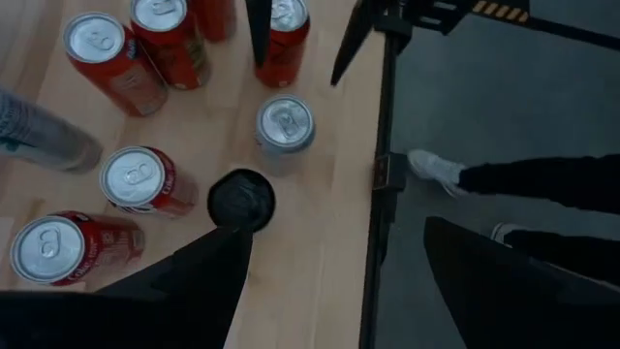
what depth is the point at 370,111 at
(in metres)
It's roughly 0.456m from the lens.
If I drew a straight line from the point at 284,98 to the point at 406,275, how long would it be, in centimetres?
Estimated: 112.8cm.
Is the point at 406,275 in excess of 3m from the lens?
no
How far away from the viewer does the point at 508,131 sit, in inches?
It's 57.6in away.
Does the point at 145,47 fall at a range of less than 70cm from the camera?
yes
